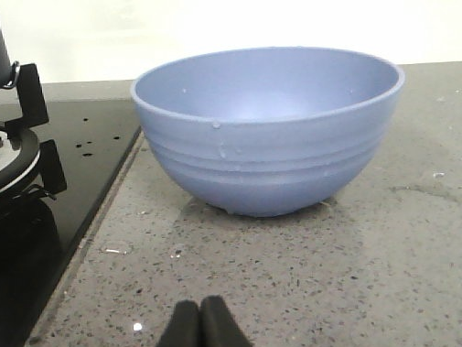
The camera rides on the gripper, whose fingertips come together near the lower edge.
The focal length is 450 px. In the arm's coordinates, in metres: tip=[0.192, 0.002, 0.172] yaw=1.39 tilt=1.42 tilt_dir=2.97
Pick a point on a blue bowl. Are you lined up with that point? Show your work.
Blue bowl: at (272, 128)
Going straight down, the gripper lands: below the image
Offset right in the image ≈ 0.032 m
Offset up in the image ≈ 0.095 m
Image right, in the arm's axes = (cos(yaw), sin(yaw)) = (cos(1.39), sin(1.39)) = (0.180, 0.984)
Image up, in the arm's axes = (-sin(yaw), cos(yaw)) = (-0.984, 0.180)
Move = offset right · image right + offset up · image up = 0.032 · (0.180, 0.984) + 0.095 · (-0.984, 0.180) = (-0.088, 0.049) m
New position = tip + move = (0.192, 0.002) + (-0.088, 0.049) = (0.104, 0.051) m
Distance to move = √((-0.088)² + 0.049²) = 0.101 m
Lined up (within 0.02 m)? 0.101 ≥ 0.02, so no
